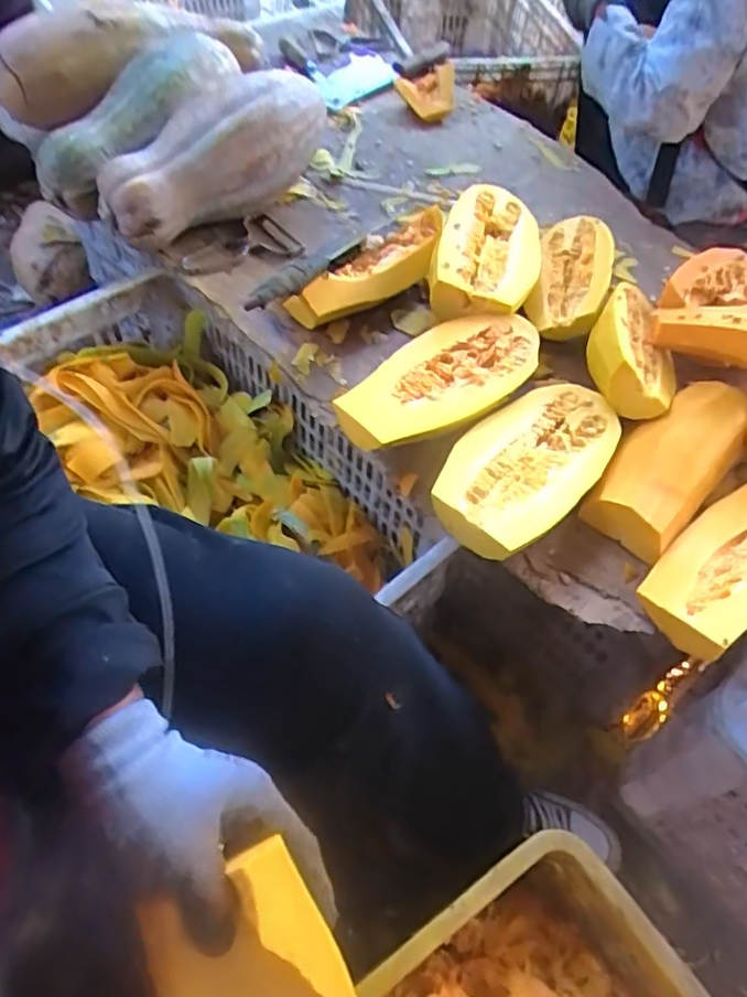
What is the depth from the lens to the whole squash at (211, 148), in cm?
80.0
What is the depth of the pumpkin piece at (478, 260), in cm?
77.5
